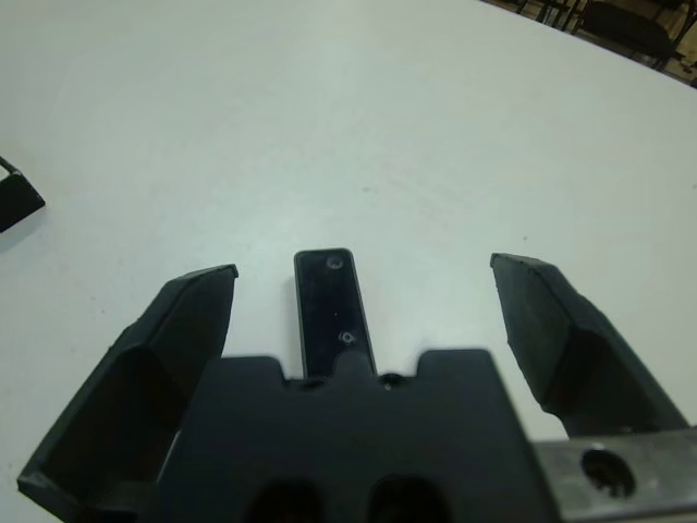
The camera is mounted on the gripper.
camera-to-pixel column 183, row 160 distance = 7.7in
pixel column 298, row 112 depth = 9.4in
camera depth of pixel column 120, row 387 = 2.6in
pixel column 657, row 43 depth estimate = 60.0in
